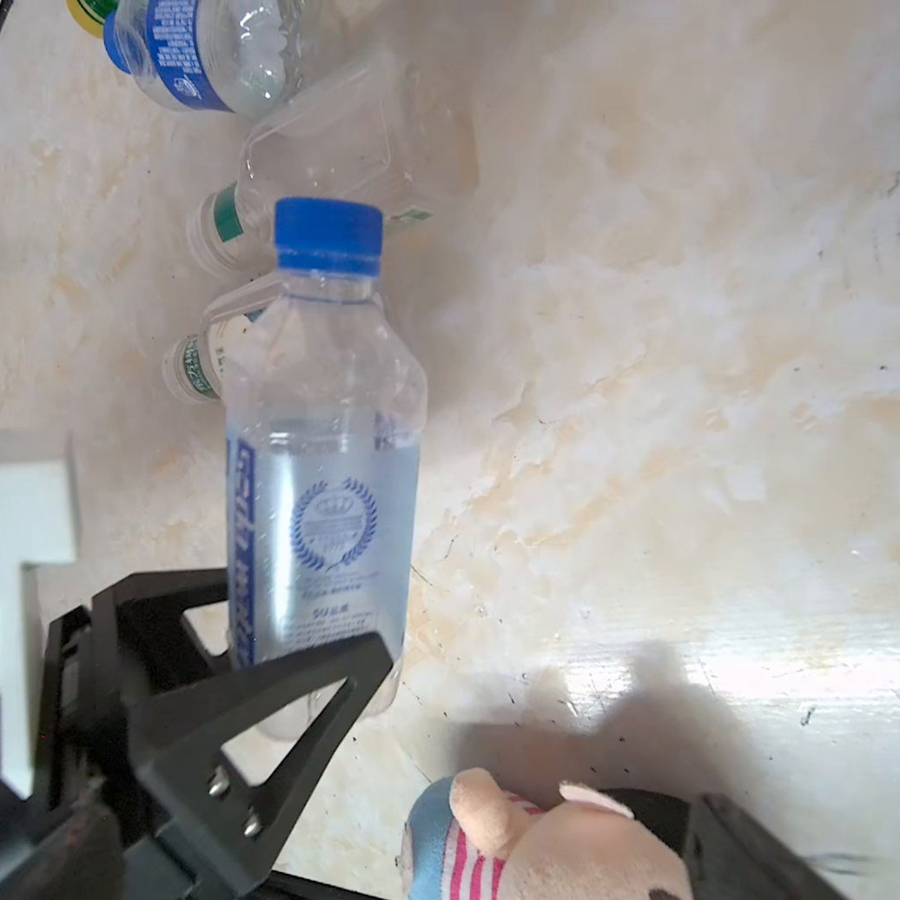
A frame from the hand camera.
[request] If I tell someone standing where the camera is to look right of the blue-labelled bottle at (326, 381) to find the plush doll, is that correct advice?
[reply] yes
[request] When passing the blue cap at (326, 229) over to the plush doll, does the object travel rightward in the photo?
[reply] yes
